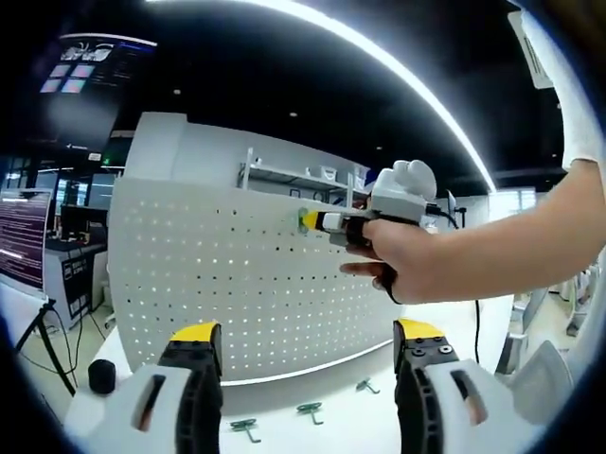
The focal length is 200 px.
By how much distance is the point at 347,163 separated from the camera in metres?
3.662

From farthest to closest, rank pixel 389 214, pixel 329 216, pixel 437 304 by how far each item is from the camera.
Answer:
pixel 437 304 → pixel 329 216 → pixel 389 214

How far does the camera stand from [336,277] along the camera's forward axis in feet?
1.299

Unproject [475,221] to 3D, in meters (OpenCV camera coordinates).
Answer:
(4.805, -0.254, 4.131)

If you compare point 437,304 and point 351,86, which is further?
point 351,86

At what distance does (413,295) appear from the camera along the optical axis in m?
0.167

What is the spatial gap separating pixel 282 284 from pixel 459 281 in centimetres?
27.8

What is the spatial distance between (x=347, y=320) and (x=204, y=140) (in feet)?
9.733

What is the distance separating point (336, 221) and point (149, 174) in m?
2.711

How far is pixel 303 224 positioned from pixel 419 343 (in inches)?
11.51

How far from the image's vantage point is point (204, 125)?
240.8cm

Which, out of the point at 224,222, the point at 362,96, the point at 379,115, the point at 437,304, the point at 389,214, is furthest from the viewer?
the point at 379,115

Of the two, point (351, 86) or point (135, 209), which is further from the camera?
point (351, 86)

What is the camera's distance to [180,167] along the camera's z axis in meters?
2.283

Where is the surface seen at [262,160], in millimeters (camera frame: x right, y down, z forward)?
(-653, -1074, 2872)

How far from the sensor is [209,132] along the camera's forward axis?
8.053 ft

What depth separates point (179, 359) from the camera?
0.185 feet

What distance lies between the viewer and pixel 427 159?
3.293 meters

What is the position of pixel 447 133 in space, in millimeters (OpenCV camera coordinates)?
(2322, -1590, 2381)

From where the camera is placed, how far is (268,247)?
0.327 m

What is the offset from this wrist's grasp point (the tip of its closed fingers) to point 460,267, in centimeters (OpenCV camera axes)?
(12.8, -2.1, 0.0)

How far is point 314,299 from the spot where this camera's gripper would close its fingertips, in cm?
26.3

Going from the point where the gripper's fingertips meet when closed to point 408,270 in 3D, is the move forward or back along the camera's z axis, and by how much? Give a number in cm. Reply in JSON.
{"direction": "forward", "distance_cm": 4.0}

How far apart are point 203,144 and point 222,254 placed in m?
2.832

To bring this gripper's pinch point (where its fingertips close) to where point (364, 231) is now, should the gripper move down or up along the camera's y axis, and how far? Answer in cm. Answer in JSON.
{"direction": "up", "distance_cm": 5.0}

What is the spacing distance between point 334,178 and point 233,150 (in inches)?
61.85

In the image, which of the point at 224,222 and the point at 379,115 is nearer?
the point at 224,222
